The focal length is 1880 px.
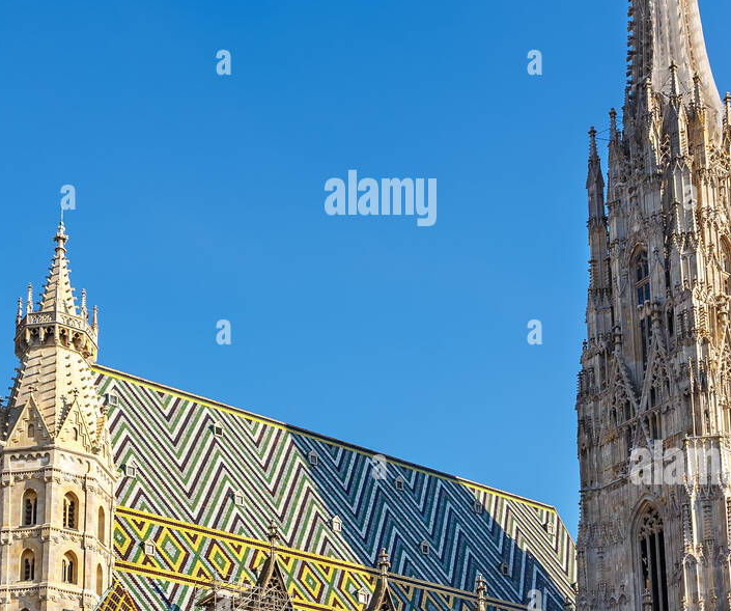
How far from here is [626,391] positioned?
7581cm

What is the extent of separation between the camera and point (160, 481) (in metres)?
71.9

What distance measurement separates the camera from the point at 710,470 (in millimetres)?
71693

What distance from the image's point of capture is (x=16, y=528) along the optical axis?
6324 centimetres

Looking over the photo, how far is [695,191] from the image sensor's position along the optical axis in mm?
78031

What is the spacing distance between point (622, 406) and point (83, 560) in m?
23.9

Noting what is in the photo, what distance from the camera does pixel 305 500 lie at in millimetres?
78881

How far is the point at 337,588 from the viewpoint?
7459cm

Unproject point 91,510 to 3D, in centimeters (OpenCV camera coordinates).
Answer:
(-937, 702, 6458)

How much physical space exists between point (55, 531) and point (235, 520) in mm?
11782

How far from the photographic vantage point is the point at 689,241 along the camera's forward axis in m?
76.2

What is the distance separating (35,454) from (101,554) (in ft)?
13.6

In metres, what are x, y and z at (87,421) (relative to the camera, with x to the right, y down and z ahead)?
(-9.71, 4.05, 65.80)

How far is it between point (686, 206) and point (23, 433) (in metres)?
29.3

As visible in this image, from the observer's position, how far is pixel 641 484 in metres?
73.4

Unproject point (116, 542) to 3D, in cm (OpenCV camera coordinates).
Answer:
(-883, 838, 6693)

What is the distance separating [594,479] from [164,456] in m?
17.3

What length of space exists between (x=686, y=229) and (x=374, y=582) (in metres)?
19.2
